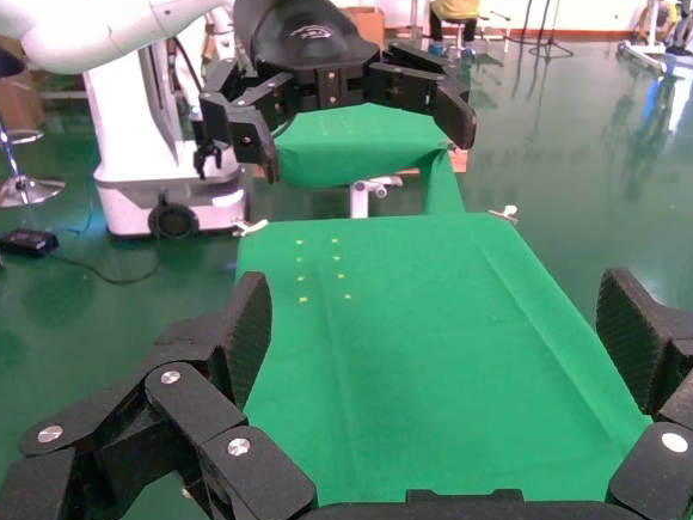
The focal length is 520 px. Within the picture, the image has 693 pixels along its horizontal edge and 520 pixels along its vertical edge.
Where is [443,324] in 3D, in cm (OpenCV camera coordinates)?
(16.6, 10.9, 87.3)

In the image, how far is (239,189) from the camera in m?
2.470

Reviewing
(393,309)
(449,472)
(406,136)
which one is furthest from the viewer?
(406,136)

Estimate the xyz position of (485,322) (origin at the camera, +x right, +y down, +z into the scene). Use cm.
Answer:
(23.8, 10.6, 87.0)

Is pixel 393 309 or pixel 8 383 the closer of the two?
pixel 393 309

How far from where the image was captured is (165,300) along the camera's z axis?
194.1cm

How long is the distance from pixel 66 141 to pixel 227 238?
167.1cm

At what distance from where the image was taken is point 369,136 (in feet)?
5.324

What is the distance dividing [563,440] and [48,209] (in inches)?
101.41

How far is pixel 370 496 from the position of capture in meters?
0.617

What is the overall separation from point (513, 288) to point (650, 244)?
1604 mm

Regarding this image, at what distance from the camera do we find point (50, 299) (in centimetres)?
197.6

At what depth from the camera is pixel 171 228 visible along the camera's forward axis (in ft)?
7.574

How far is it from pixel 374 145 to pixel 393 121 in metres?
0.203

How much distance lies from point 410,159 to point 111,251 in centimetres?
133.2

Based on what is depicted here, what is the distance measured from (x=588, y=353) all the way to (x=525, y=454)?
23.4 centimetres

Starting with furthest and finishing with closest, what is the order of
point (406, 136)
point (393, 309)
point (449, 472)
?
point (406, 136) → point (393, 309) → point (449, 472)

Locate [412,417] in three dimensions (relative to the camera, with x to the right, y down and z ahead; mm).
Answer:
(92, 217, 712)

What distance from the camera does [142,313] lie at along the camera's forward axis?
1887mm

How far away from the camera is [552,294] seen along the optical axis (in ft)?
3.014

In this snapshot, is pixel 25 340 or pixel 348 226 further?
pixel 25 340

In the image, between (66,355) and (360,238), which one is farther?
(66,355)

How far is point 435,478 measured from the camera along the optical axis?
0.631 meters
